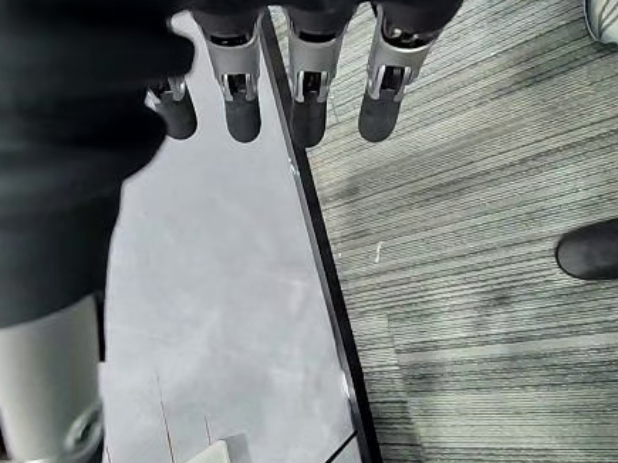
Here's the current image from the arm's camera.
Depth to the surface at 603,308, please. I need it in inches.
Approximately 23.2 in.
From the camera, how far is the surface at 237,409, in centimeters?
Approximately 53.5 cm.
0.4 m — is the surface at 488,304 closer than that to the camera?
No.
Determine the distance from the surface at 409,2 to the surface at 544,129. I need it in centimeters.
Roughly 60.2 cm in a straight line.
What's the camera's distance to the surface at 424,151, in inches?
Roughly 27.2 in from the viewpoint.
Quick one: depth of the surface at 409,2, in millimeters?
About 91 mm from the camera.
